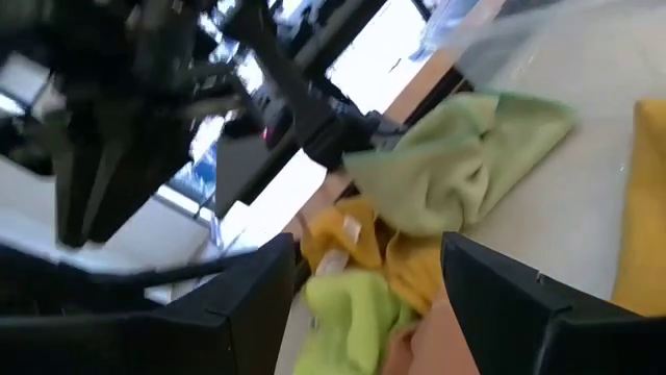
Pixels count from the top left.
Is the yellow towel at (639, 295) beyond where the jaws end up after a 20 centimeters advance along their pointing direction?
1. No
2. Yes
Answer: 1
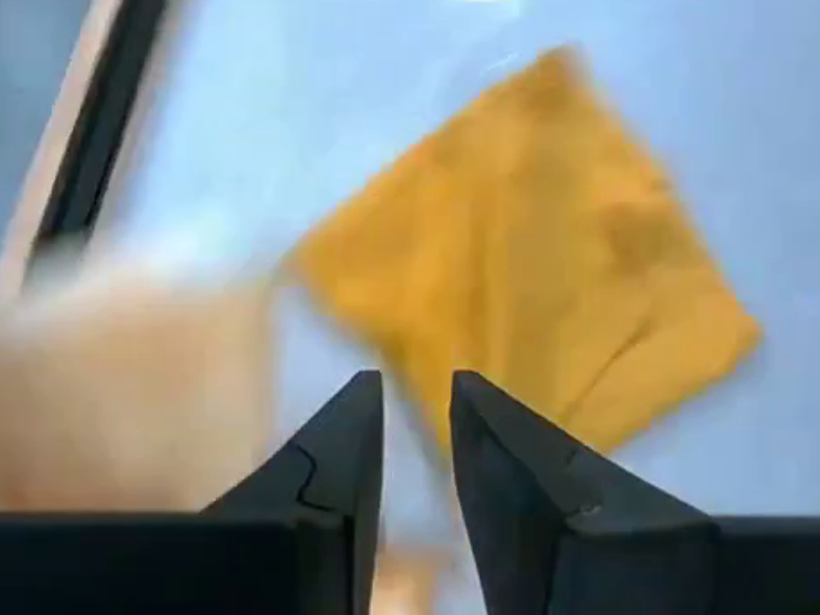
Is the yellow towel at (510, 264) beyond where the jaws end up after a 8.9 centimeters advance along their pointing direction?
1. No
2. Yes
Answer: 2
